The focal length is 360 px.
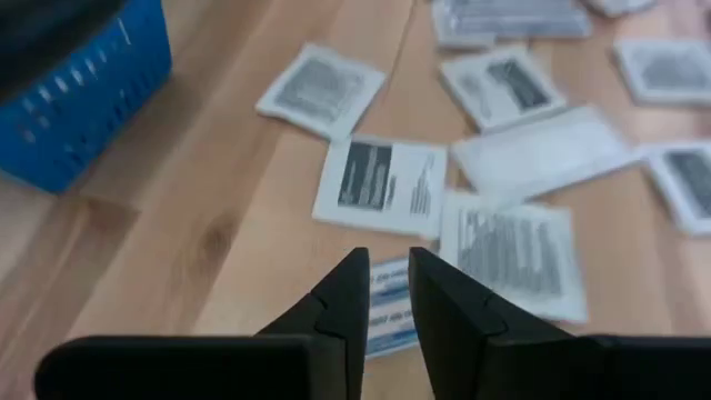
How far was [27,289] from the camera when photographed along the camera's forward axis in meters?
0.139

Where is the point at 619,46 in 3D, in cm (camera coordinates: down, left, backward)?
(-9.8, -16.3, -22.2)

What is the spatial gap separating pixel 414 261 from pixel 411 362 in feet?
0.181

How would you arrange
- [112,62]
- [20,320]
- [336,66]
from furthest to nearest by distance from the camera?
[336,66], [112,62], [20,320]

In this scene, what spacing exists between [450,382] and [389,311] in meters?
0.068

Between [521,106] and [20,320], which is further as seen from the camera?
[521,106]

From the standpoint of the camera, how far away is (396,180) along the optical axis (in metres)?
0.169

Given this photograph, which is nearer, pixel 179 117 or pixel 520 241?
pixel 520 241

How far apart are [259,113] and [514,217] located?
0.135 meters

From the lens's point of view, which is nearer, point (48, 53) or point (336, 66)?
point (48, 53)

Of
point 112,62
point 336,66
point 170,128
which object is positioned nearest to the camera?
point 112,62

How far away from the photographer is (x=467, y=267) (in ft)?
0.491

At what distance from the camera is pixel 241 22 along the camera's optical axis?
221mm

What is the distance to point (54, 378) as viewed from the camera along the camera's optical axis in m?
0.036

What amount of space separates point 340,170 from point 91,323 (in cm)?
11.6

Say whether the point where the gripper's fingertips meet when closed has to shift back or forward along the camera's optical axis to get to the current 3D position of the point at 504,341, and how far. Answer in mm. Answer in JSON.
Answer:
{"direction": "back", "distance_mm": 55}

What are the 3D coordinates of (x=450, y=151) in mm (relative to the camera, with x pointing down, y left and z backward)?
(-26, -46, -179)

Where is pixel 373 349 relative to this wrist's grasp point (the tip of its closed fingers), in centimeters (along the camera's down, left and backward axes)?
(3.5, 0.4, -2.3)

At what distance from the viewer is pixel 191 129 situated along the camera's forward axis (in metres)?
0.180

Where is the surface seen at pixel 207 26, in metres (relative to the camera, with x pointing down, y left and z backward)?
(-0.109, 0.092, -0.218)

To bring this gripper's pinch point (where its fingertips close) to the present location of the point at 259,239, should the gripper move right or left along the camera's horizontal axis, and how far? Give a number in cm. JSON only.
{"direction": "left", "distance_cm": 5.2}

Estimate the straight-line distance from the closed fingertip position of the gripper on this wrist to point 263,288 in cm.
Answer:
6.0

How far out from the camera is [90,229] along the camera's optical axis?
0.498 feet

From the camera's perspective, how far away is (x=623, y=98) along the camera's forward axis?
0.660ft

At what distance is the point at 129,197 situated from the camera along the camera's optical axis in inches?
6.30

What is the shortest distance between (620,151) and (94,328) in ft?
0.817

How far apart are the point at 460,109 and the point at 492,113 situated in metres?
0.017
